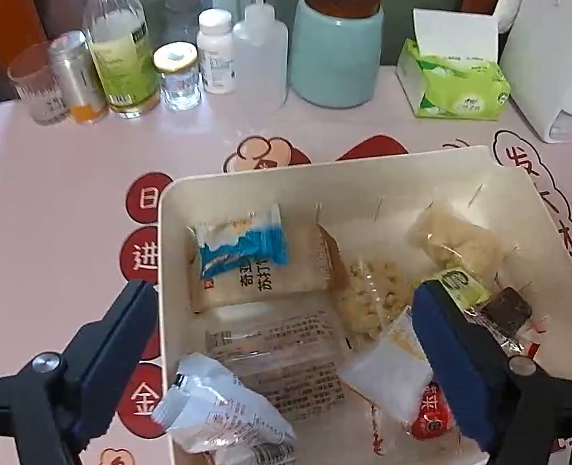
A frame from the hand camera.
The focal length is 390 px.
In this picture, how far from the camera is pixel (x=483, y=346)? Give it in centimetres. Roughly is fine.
8 cm
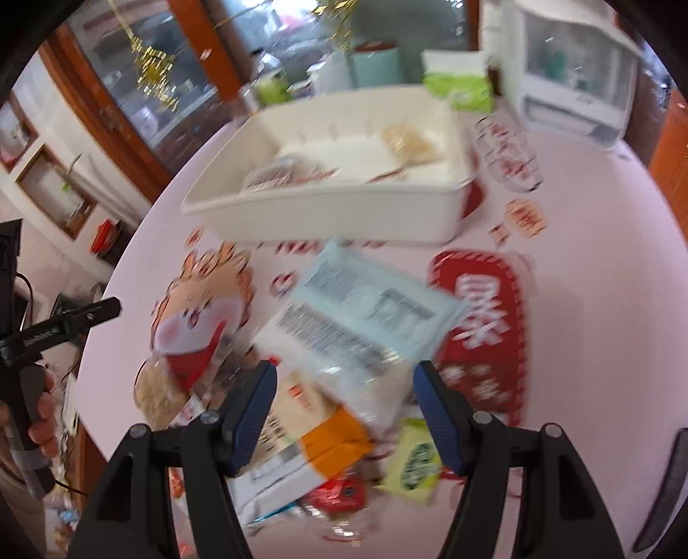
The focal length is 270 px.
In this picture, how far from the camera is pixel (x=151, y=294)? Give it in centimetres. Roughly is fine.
34 cm
